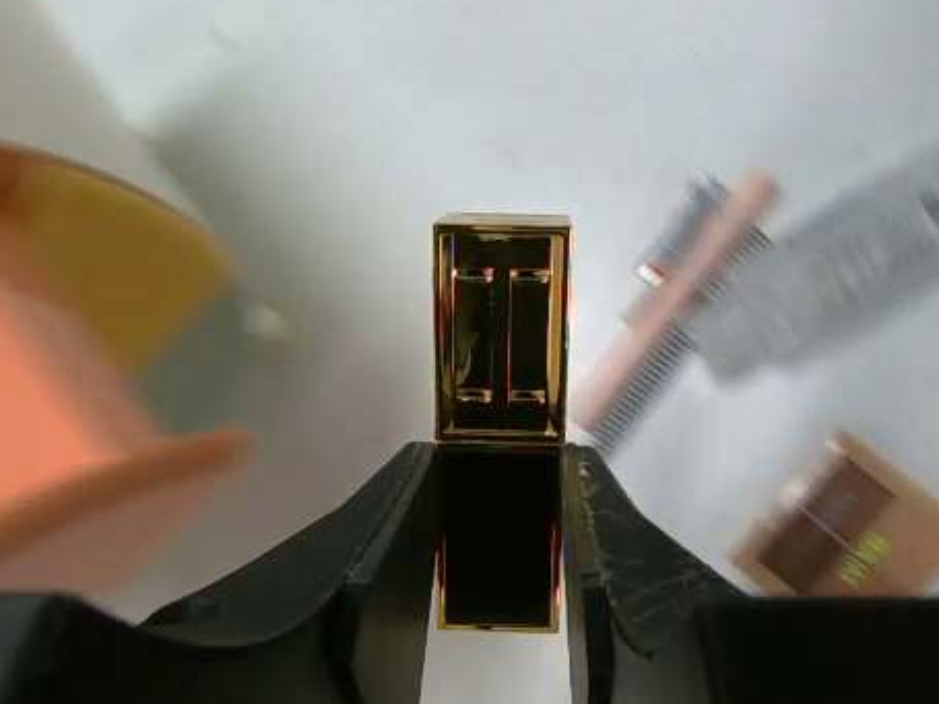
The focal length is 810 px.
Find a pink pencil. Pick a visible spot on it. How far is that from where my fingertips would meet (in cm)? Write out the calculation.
Where the fingertips would meet: pixel (500, 464), depth ≈ 14.9 cm
Pink pencil: pixel (754, 199), depth ≈ 34.0 cm
Ahead = object depth − fingertip depth = 34.0 − 14.9 = 19.1 cm
Right of the fingertips ≈ 10.0 cm
Down from the fingertips ≈ -9.0 cm
Straight-line distance = √(ahead² + right² + down²) = √(19.1² + 10.0² + (-9.0)²) = 23.4 cm
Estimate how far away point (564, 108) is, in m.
0.370
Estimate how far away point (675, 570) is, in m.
0.088
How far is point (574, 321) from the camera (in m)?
0.352
